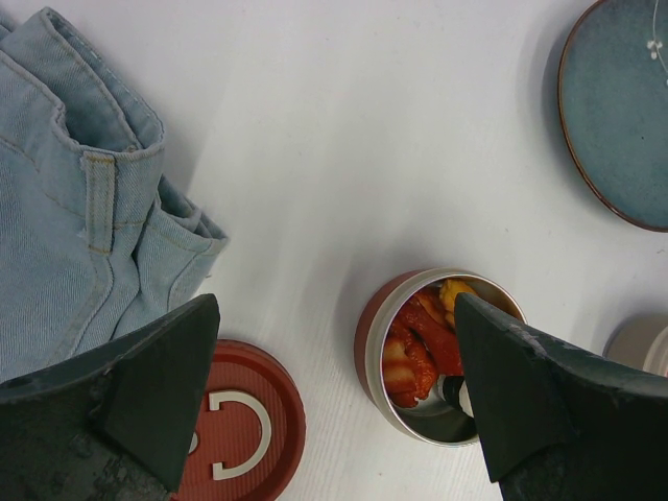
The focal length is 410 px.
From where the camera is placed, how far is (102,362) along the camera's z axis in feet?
0.282

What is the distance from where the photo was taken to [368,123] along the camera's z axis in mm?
308

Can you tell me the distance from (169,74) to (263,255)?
13.7cm

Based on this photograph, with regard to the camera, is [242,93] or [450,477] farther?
[450,477]

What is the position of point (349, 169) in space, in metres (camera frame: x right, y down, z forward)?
(0.006, -0.059, 0.302)

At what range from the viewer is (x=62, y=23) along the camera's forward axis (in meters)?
0.232

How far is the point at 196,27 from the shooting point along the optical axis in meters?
0.279

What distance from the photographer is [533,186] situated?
0.342 metres

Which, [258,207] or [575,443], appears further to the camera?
[258,207]

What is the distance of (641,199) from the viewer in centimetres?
35.2

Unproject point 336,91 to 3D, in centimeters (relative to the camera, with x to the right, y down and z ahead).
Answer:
(-0.3, -11.8, 30.2)

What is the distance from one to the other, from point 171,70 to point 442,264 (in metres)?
0.239

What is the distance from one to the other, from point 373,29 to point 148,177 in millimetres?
211

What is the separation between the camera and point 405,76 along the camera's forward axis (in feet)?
1.041

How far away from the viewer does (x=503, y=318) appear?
113mm

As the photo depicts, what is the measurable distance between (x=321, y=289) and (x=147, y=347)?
0.200m

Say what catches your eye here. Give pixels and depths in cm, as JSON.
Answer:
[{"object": "red lid", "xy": [240, 419], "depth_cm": 25.9}, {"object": "red tin", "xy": [366, 346], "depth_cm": 26.3}]

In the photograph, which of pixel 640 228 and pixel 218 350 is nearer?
pixel 218 350
